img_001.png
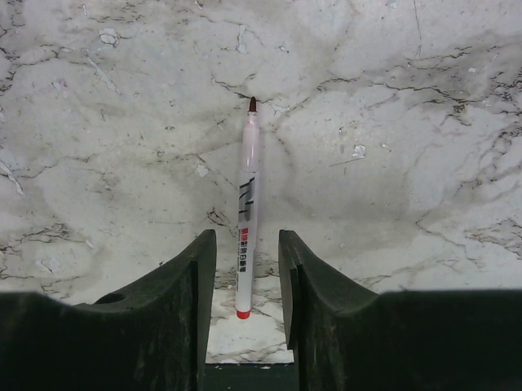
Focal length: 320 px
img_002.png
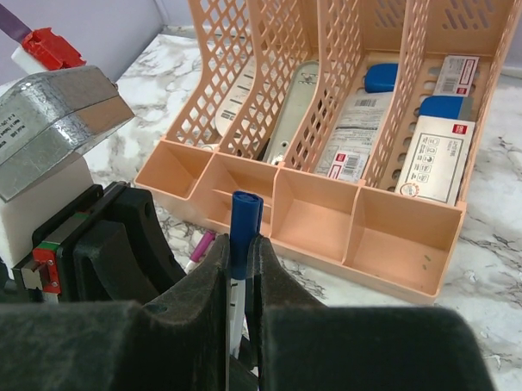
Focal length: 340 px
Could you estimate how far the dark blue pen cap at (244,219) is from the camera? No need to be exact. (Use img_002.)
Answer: about 14 centimetres
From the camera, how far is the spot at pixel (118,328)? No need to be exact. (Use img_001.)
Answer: about 5 centimetres
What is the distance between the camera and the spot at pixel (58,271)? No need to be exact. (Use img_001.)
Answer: about 19 centimetres
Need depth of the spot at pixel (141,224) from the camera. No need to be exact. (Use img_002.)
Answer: about 16 centimetres
